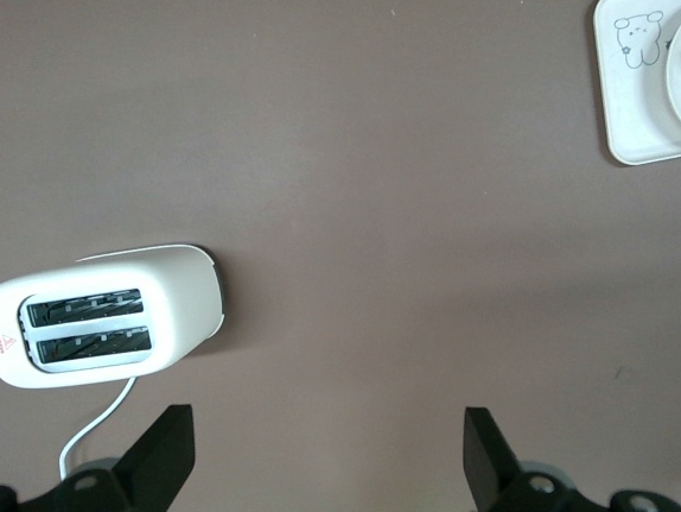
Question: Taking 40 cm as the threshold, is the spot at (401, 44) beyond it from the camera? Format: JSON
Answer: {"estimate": true}

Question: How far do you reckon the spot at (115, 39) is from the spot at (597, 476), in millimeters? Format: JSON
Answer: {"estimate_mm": 901}

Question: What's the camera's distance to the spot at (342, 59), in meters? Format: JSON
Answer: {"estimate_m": 0.598}

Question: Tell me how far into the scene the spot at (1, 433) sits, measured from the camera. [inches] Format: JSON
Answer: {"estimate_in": 27.5}

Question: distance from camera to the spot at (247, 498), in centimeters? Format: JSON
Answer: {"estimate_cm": 68.6}

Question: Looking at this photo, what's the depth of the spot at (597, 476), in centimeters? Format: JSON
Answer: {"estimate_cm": 64.4}

